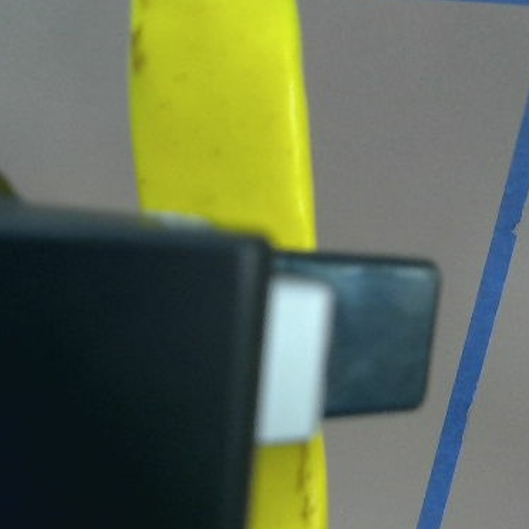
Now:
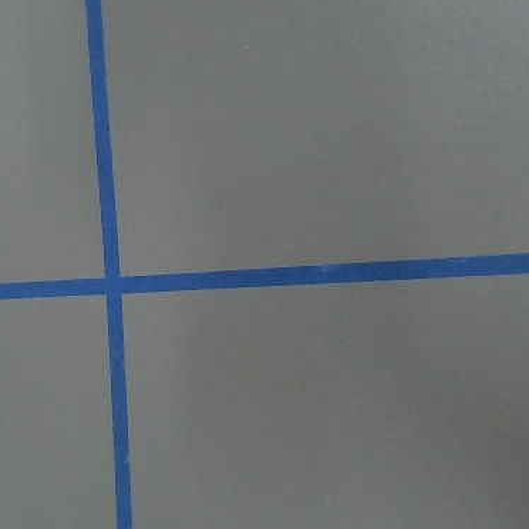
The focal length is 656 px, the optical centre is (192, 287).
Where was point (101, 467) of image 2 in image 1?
[472, 234]
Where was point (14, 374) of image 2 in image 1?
[375, 97]
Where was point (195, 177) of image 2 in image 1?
out of view
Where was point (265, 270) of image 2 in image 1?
out of view
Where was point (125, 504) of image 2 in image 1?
[494, 286]
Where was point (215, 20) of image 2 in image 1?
out of view
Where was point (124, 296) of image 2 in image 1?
out of view
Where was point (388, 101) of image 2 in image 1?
out of view
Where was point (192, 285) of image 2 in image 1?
out of view
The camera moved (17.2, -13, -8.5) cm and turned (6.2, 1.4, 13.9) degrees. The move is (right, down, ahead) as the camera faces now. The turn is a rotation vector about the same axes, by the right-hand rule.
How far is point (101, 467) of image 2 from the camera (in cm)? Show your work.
Match in image 1: (472, 234)
Lens distortion: small
Without the rotation = (472, 234) rotated by (-6.2, -1.4, -13.9) degrees = (439, 242)
Parallax in x = 439 − 101 = 338 px
Pixels from centre = 439 − 192 = 247 px
Depth = (focal length × move right − pixels from centre × move ahead) ÷ parallax = (656 × 17.2 − 247 × (-8.5)) ÷ 338 = (11283.2 − (-2099.5)) ÷ 338 = 13382.7 ÷ 338 = 39.6 cm
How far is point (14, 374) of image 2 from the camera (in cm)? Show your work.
Match in image 1: (375, 97)
Lens distortion: small
Without the rotation = (375, 97) rotated by (-6.2, -1.4, -13.9) degrees = (312, 137)
Parallax in x = 312 − 14 = 298 px
Pixels from centre = 312 − 192 = 120 px
Depth = (focal length × move right − pixels from centre × move ahead) ÷ parallax = (656 × 17.2 − 120 × (-8.5)) ÷ 298 = (11283.2 − (-1020)) ÷ 298 = 12303.2 ÷ 298 = 41.3 cm
